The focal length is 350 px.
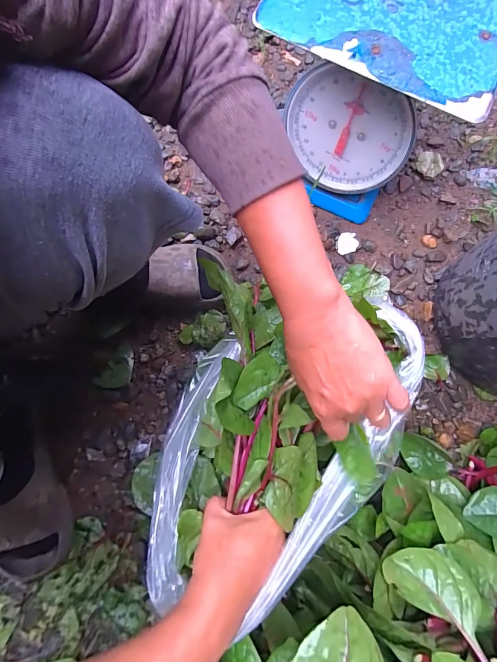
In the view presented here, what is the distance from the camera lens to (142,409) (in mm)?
626

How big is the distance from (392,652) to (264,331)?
1.122 feet

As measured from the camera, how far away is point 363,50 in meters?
0.327

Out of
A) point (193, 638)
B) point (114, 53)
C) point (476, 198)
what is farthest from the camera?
point (476, 198)

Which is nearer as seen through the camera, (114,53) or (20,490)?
(114,53)

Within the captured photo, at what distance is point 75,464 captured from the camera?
63.1 cm

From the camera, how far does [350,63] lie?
33.9 centimetres

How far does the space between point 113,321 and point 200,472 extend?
0.316 m

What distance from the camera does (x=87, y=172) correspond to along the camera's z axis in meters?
0.193

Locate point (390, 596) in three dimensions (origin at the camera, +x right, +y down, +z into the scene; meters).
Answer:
(0.169, 0.292, 0.443)

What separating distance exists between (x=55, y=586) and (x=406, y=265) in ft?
2.403

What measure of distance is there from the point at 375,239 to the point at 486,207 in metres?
0.224

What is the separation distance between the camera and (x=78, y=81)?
0.186 meters

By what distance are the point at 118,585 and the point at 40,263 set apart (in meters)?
0.560

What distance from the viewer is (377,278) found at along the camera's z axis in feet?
1.953

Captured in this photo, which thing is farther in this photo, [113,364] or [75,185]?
[113,364]

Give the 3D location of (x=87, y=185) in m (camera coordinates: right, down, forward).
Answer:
(-0.088, -0.085, 0.197)

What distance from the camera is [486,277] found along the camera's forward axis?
1.277 feet

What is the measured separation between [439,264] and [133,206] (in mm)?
554

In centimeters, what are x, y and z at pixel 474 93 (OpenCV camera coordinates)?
(26.3, -27.6, 32.2)

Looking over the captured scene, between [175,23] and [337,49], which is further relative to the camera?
[337,49]

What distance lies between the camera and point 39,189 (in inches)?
7.31

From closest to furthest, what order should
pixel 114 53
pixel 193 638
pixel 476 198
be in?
pixel 114 53 < pixel 193 638 < pixel 476 198
